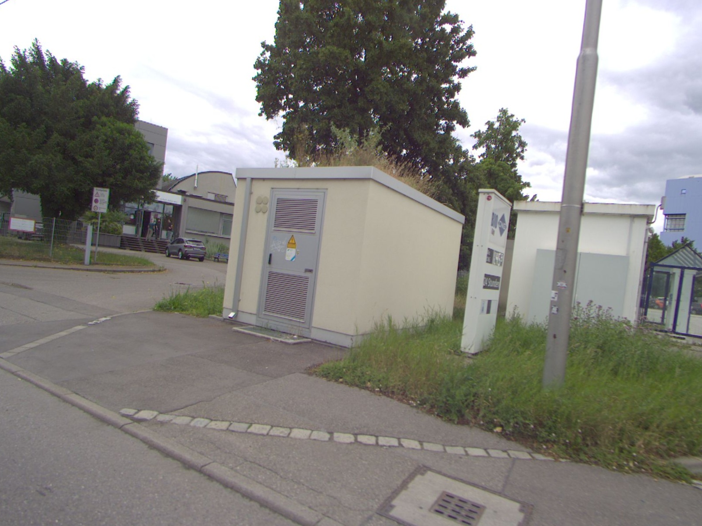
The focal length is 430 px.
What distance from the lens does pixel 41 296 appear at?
9853mm

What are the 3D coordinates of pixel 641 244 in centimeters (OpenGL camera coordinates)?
(618, 37, -906)

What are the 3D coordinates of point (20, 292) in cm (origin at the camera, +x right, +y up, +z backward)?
(-765, -66, -1022)

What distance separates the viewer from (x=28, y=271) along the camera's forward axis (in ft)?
47.6

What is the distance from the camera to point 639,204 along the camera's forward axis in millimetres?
9062

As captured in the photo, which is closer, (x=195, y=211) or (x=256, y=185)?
(x=256, y=185)

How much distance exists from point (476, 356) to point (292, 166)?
5.39m

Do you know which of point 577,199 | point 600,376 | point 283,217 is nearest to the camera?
point 577,199

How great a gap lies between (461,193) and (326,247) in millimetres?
11307

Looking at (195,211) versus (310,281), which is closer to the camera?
(310,281)

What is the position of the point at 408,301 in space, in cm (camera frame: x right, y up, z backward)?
(114, -74, -848)

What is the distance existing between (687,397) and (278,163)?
23.3 feet

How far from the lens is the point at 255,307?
8.02 meters

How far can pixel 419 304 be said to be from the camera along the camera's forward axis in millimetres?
9010

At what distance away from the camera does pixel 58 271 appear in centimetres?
1576

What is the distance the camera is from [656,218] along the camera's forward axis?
29.4 ft

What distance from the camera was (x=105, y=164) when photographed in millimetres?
18812

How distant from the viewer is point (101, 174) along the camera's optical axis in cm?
1889

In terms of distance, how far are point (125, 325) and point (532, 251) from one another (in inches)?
342

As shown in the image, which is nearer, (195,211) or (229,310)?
(229,310)

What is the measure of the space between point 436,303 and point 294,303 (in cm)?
370

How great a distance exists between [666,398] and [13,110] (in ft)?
73.2

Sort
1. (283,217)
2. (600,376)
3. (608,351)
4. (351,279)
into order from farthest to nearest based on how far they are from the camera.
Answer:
(283,217)
(351,279)
(608,351)
(600,376)
